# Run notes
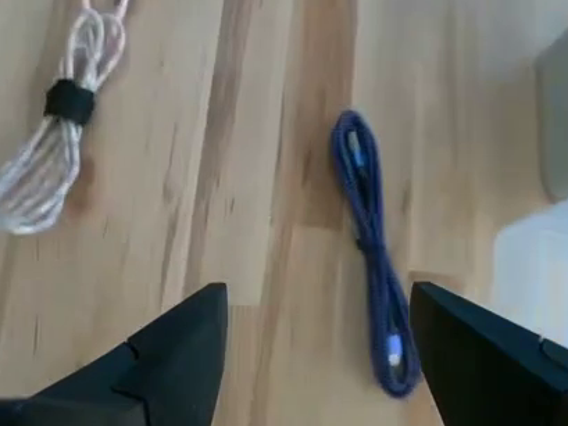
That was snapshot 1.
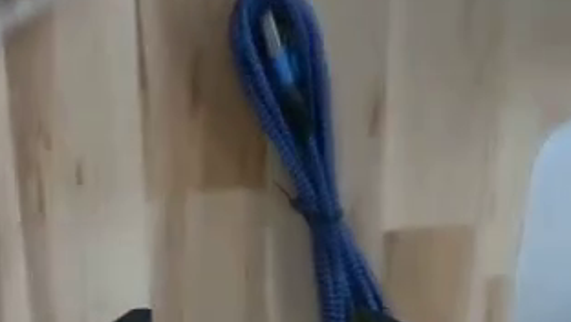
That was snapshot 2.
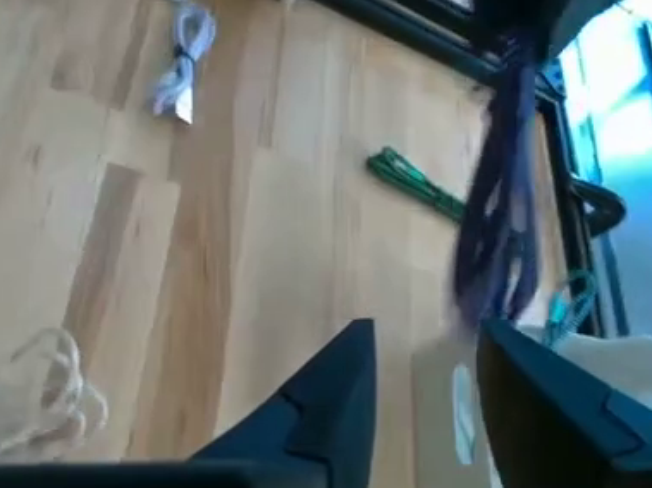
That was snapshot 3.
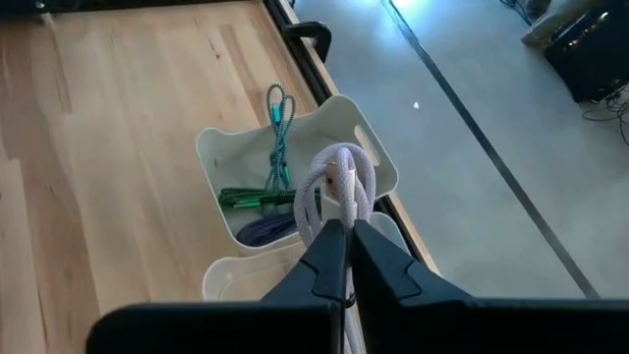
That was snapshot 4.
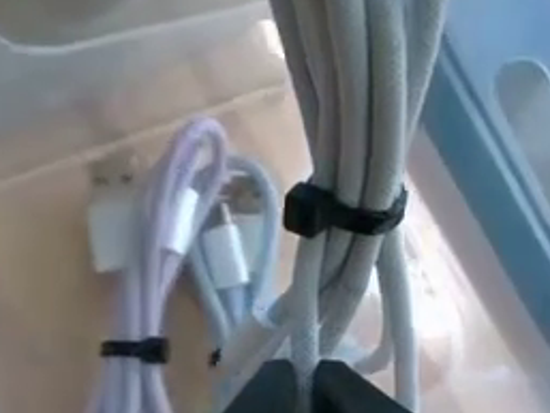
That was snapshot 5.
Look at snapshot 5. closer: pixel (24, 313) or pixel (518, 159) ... pixel (24, 313)
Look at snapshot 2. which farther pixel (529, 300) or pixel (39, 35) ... pixel (529, 300)
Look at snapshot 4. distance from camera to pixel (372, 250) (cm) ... 8.0
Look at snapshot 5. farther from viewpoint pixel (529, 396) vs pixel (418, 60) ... pixel (529, 396)
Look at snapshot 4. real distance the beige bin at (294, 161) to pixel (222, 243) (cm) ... 13.6
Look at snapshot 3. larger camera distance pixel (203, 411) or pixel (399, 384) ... pixel (399, 384)
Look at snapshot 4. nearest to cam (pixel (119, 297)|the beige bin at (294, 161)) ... pixel (119, 297)
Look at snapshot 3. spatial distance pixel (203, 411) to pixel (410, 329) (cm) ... 16.0
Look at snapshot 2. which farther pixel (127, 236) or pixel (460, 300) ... pixel (460, 300)
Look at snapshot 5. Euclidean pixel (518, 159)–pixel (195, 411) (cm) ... 13.6
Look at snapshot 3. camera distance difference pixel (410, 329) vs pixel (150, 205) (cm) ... 5.3
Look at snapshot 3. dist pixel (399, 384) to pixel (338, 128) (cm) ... 20.7
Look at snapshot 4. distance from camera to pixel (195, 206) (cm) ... 36.9
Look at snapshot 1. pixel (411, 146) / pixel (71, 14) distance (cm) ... 22.5
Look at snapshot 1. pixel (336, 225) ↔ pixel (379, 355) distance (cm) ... 7.9
